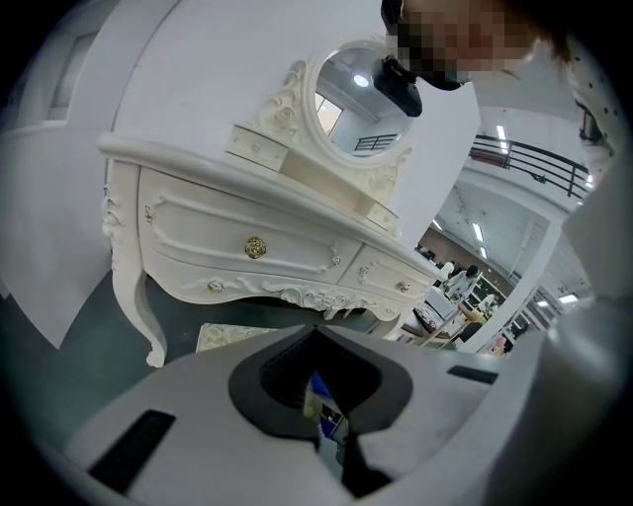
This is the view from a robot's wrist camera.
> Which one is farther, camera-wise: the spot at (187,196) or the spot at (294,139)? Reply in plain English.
Looking at the spot at (187,196) and the spot at (294,139), the one further back is the spot at (294,139).
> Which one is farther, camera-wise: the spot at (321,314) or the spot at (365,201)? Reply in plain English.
Looking at the spot at (321,314) and the spot at (365,201), the one further back is the spot at (321,314).
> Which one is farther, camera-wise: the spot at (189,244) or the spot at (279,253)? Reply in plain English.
Looking at the spot at (189,244) and the spot at (279,253), the one further back is the spot at (279,253).
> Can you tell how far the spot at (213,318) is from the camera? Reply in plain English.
The z-distance from the camera to the spot at (213,318) is 66.3 cm.
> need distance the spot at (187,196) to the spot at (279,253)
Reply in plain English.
From the spot at (187,196) to the spot at (279,253) it is 15.6 cm.
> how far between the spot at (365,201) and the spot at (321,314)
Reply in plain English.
The spot at (365,201) and the spot at (321,314) sit about 85.6 cm from each other.
